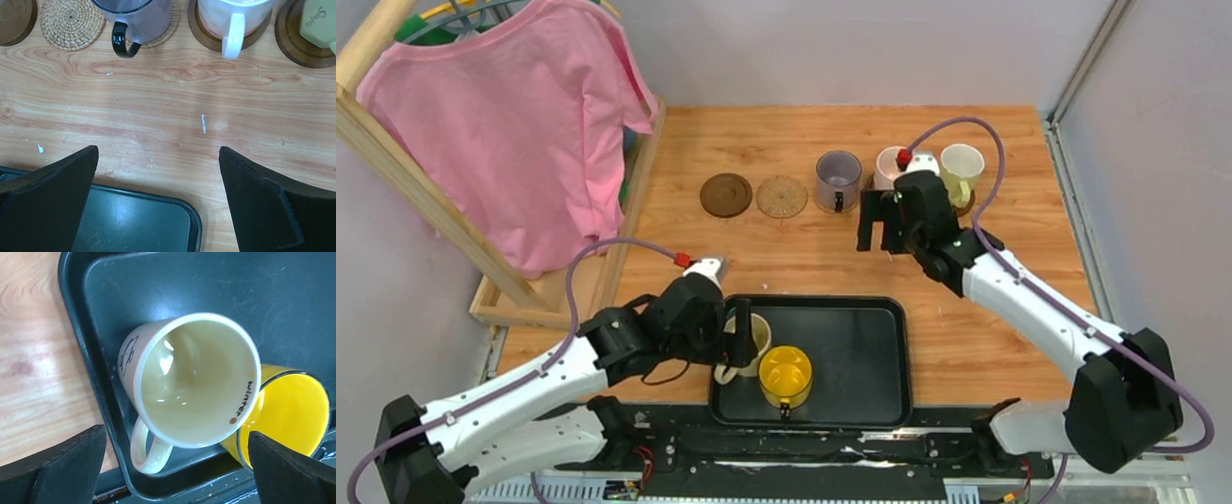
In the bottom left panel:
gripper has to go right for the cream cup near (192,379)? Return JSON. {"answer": true}
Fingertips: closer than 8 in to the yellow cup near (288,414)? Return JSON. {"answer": true}
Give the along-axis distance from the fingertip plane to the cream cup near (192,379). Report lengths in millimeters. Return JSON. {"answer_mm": 82}
